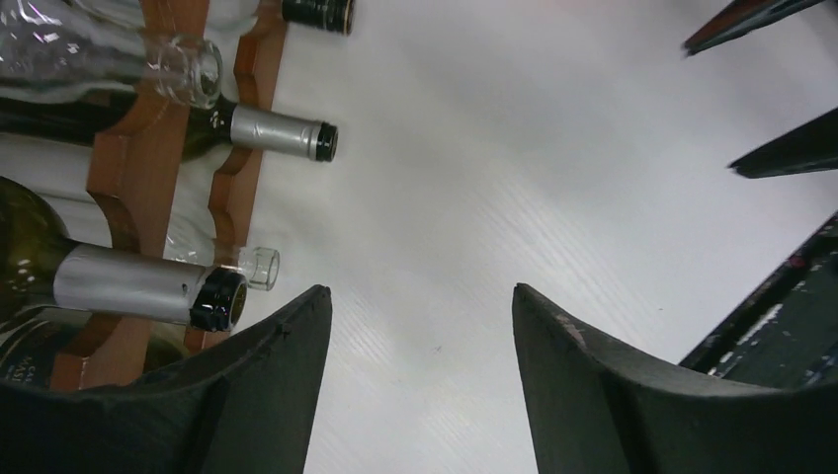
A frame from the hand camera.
Q: pick left or right: which way must the dark wine bottle seen at (124, 286) move to be horizontally centred in the image?
1. right
2. left
A: 1
Q: To get the dark wine bottle seen at (124, 286) to the scalloped wooden rails seen at (128, 163), which way does it have to go in the frame: down or up?
1. up
2. down
A: 1
Q: Is the tool center point of the end effector to the right of the scalloped wooden rails seen at (128, 163)?
1. No
2. Yes
A: 2
Q: Quick check: if the gripper pushes 0.03 m straight ahead, do the fingertips stop short of the dark wine bottle seen at (124, 286)?
1. No
2. Yes
A: 1
